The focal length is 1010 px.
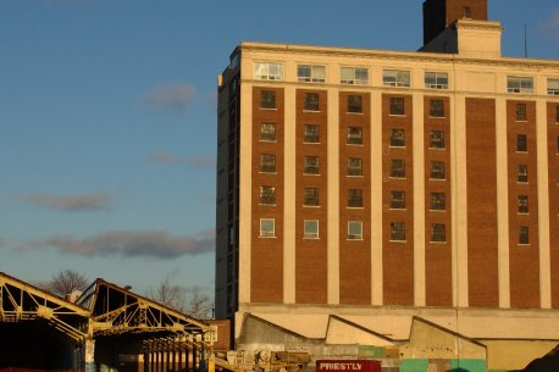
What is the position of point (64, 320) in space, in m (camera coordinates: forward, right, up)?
(70.11, -15.03, -9.37)

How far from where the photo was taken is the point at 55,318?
2569 inches

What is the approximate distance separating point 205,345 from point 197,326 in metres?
2.16

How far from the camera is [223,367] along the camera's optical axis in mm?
79118

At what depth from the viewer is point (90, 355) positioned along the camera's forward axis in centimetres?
6465

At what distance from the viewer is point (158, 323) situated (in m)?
71.4

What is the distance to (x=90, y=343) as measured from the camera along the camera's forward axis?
65410 millimetres

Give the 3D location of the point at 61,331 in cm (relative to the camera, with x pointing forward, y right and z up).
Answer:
(6991, -1516, -1011)

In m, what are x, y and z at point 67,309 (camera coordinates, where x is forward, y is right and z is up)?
(66.08, -13.93, -8.11)

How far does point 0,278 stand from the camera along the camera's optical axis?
63336mm

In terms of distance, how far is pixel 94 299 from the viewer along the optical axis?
6744 cm

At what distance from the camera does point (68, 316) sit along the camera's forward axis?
231ft

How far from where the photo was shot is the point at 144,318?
73.1 m
